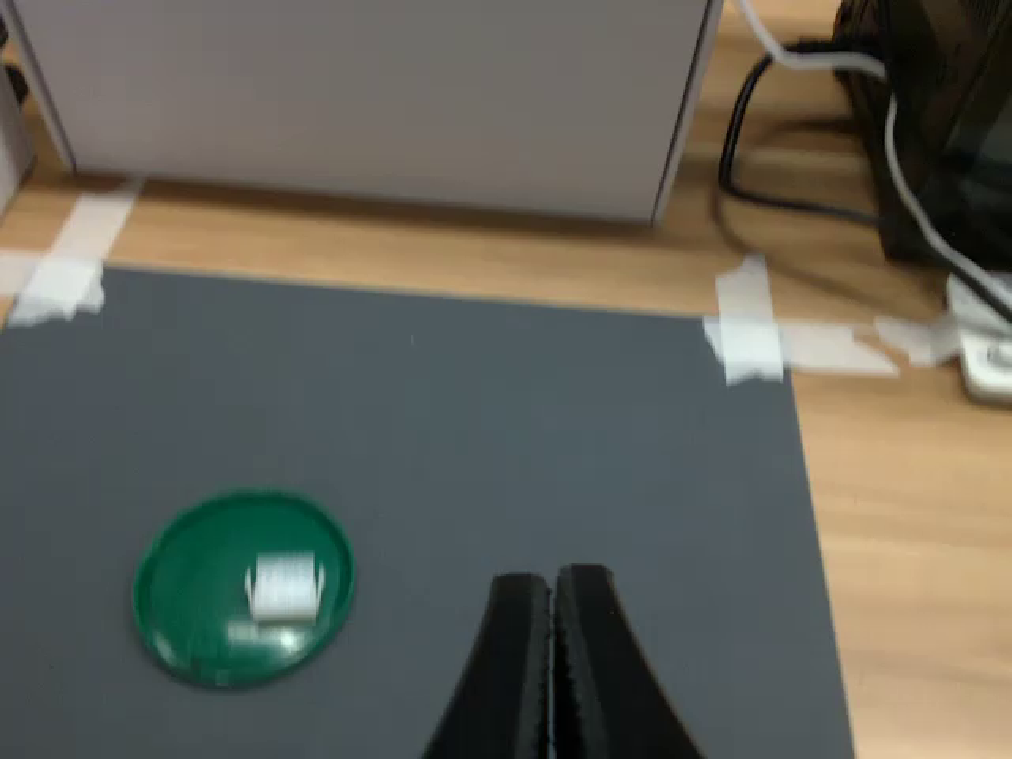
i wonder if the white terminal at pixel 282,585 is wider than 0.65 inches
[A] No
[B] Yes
B
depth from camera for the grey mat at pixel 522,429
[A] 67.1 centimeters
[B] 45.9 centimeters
B
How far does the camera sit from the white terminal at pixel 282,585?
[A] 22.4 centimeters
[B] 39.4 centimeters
B
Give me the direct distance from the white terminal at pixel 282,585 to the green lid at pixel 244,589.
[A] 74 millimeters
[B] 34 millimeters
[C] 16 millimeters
C
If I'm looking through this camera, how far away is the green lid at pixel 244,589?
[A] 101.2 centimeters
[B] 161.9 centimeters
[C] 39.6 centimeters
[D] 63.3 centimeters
C
